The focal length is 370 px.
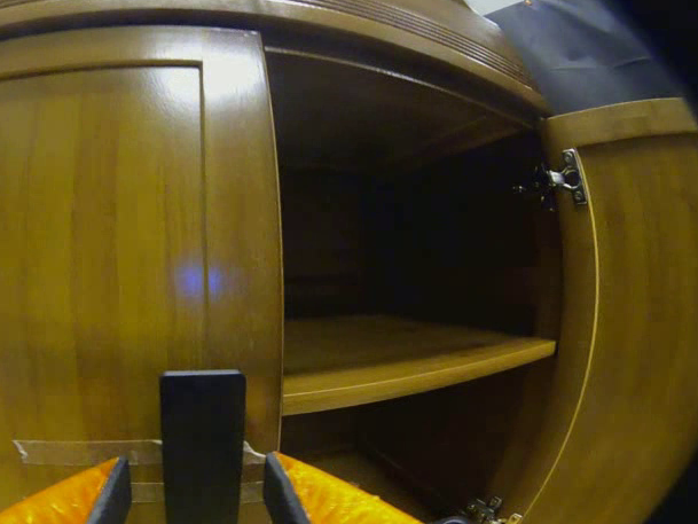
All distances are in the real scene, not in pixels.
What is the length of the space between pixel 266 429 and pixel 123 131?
0.532 feet

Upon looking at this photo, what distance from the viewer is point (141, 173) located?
0.422ft

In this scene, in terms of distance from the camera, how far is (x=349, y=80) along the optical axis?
221 millimetres

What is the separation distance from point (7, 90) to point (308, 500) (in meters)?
0.228

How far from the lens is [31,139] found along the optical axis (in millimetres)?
104

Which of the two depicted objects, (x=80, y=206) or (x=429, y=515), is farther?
(x=429, y=515)

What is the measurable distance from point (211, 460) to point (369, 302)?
1.431ft

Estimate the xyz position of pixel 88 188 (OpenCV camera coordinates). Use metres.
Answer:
(-0.100, -0.037, 0.117)

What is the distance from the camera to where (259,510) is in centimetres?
14.1

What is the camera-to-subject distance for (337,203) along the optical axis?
53.6cm

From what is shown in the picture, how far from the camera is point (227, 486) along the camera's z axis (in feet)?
0.388

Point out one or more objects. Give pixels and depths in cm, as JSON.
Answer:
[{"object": "dark upright handle", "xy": [202, 479], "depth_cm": 11.4}]

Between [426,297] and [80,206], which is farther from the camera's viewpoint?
[426,297]

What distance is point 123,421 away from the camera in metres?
0.119

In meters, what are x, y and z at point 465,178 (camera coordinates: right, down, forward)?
(0.133, -0.101, 0.377)

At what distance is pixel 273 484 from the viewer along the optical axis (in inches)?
4.40

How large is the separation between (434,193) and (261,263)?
32.5cm
